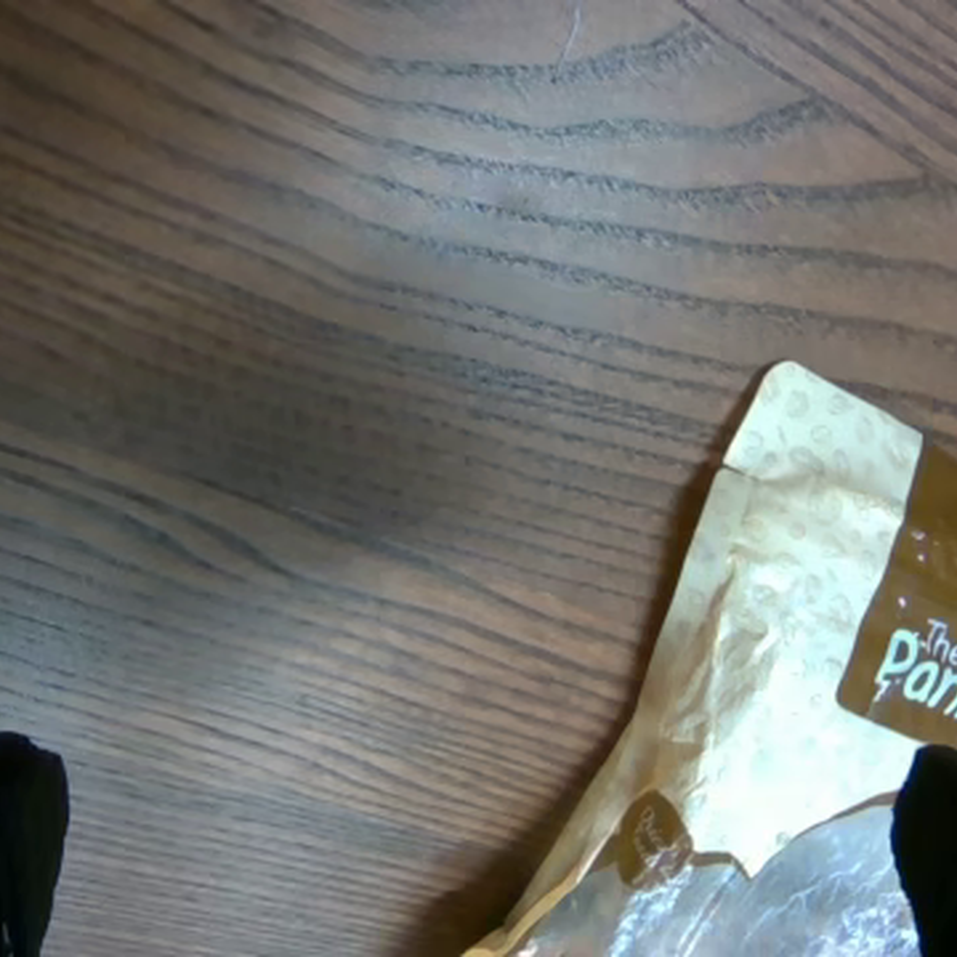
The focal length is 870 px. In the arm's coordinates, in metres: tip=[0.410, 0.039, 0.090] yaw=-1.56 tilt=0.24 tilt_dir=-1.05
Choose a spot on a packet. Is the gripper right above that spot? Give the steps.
Packet: pixel (899, 615)
Where the gripper would land: (369, 487)
Gap right in the picture ≈ 0.117 m
Gap up in the picture ≈ -0.029 m
Picture right, in the arm's axes = (cos(yaw), sin(yaw)) = (cos(-1.56), sin(-1.56)) = (0.011, -1.000)
Picture up, in the arm's axes = (-sin(yaw), cos(yaw)) = (1.000, 0.011)
Move = gap right · picture right + gap up · picture up = 0.117 · (0.011, -1.000) + (-0.029) · (1.000, 0.011) = (-0.028, -0.117) m
Goal = tip + move = (0.410, 0.039) + (-0.028, -0.117) = (0.382, -0.078) m
Length of the move = √((-0.028)² + (-0.117)²) = 0.120 m
Lined up (within 0.02 m)? 0.120 ≥ 0.02, so no
